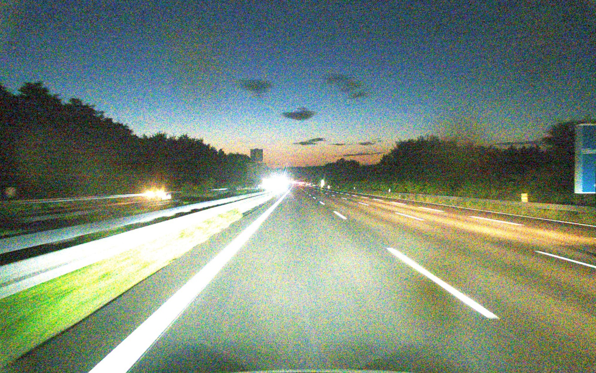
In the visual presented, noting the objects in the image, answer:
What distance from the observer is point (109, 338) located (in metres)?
5.03

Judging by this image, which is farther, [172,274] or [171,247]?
[171,247]

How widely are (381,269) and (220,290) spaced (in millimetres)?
3358

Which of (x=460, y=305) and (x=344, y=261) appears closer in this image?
(x=460, y=305)

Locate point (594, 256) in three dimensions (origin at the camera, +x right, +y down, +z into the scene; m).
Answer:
(6.81, 1.61, 11.69)

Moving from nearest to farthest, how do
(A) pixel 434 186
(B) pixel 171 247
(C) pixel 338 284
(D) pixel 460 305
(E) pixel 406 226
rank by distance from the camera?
(D) pixel 460 305, (C) pixel 338 284, (B) pixel 171 247, (E) pixel 406 226, (A) pixel 434 186

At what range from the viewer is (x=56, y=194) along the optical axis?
53214 millimetres

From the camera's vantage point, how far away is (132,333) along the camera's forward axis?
521 centimetres

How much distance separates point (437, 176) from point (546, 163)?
25529mm

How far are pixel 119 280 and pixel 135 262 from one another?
48.4 inches

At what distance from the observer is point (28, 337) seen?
5016 millimetres

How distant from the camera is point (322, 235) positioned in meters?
15.6

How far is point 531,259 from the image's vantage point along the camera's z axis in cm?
1091

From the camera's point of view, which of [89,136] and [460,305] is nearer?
[460,305]

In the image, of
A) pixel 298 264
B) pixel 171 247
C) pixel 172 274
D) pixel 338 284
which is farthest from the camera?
pixel 171 247

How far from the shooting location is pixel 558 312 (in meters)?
6.29

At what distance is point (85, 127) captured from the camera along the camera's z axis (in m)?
68.1

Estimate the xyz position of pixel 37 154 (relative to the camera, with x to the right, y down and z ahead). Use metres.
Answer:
(-27.90, -2.92, 52.76)

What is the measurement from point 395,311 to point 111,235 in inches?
203

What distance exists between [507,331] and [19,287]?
520 centimetres

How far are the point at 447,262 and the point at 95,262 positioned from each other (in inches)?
271

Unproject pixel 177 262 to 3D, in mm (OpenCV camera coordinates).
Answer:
(-2488, 1487, 9938)

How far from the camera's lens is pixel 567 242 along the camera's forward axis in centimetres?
1459
